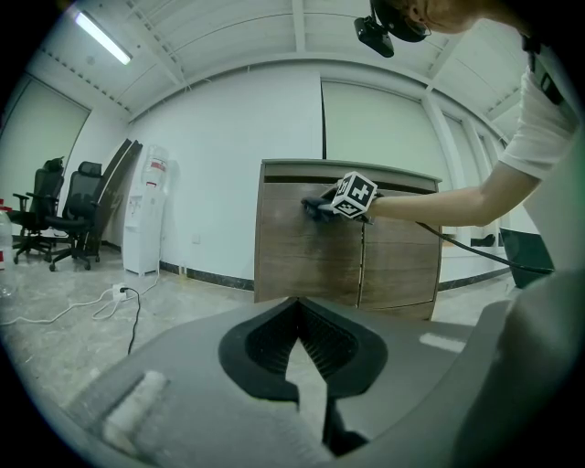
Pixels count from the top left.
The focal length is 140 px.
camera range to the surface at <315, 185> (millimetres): 465
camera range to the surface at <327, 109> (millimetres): 1201
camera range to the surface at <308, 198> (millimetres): 422
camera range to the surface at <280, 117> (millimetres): 1064
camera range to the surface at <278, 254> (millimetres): 462
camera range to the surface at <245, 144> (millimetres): 1071
